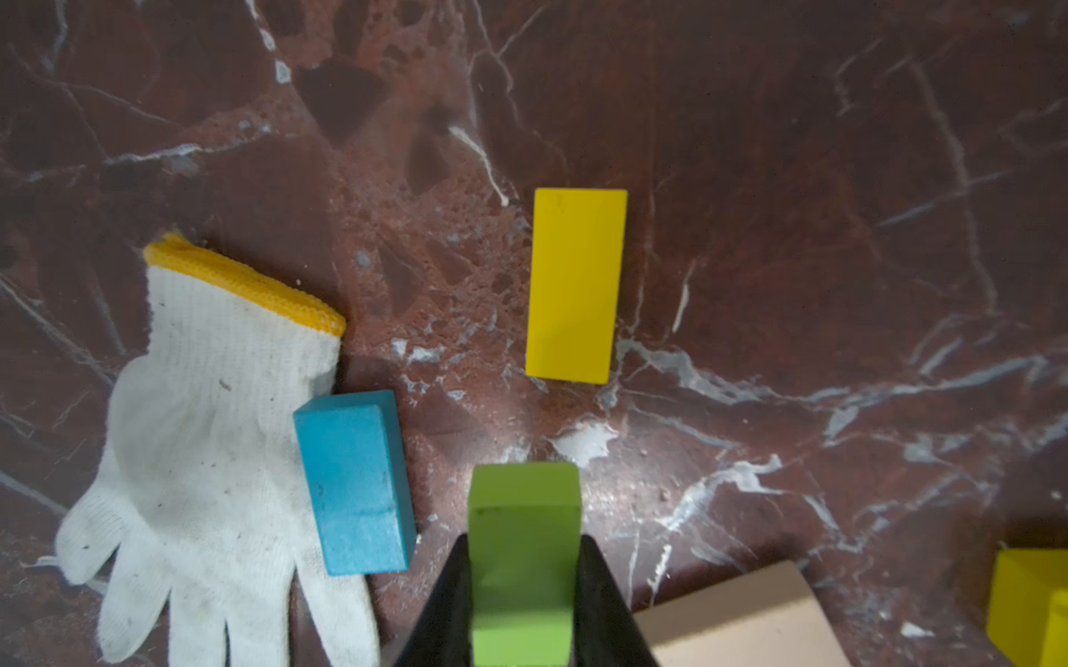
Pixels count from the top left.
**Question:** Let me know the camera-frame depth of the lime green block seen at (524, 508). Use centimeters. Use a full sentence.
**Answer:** In this image, the depth of the lime green block seen at (524, 508) is roughly 7.8 centimeters.

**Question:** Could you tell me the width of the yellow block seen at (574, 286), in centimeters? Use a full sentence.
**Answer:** The real-world width of the yellow block seen at (574, 286) is close to 2.4 centimeters.

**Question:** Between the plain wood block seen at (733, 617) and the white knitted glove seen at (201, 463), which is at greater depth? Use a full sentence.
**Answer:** In terms of distance to the camera, between the plain wood block seen at (733, 617) and the white knitted glove seen at (201, 463) the larger belongs to the white knitted glove.

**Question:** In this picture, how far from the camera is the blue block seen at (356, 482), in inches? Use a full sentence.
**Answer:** The camera sees the blue block seen at (356, 482) at a depth of 5.0 inches.

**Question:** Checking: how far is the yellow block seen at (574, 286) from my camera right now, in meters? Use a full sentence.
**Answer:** The distance between the lens and the yellow block seen at (574, 286) is 0.104 meters.

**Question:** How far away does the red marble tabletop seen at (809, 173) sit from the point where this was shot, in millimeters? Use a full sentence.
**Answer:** In this image, the depth of the red marble tabletop seen at (809, 173) is roughly 100 millimeters.

